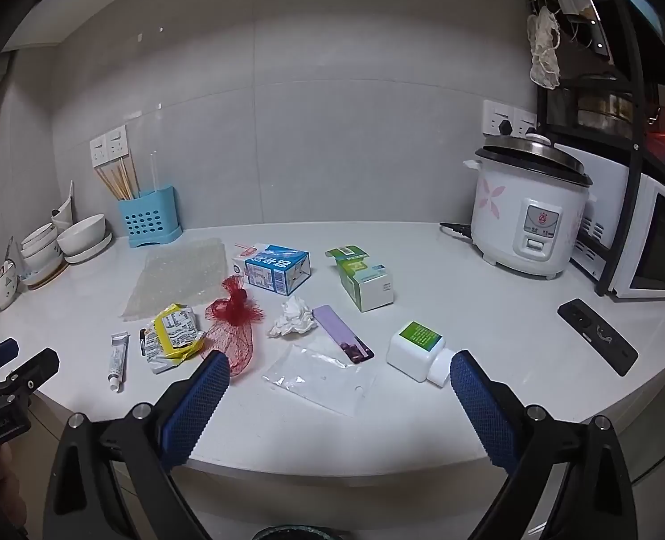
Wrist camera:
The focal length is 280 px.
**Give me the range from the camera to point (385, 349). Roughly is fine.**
30 centimeters

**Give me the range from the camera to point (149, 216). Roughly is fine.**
56 centimeters

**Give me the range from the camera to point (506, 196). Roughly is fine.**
38 centimeters

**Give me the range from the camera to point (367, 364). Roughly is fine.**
28 centimeters

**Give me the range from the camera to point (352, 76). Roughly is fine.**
48 centimeters

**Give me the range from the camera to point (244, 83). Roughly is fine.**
48 centimeters

